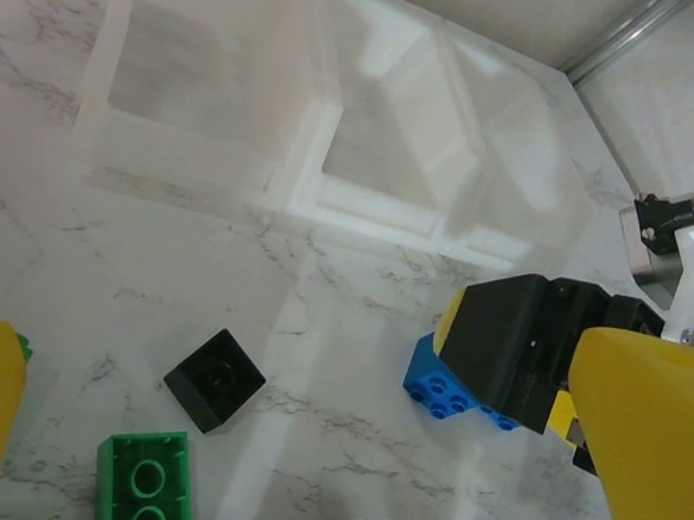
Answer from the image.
**Question:** To approach the green brick at (x=142, y=480) from its side facing away from the gripper, should you come in from the right or left, in the camera's view?
**Answer:** Left

**Question:** If the camera panned left, would the green brick at (x=142, y=480)'s distance from the centre of the view grow?
**Answer:** No

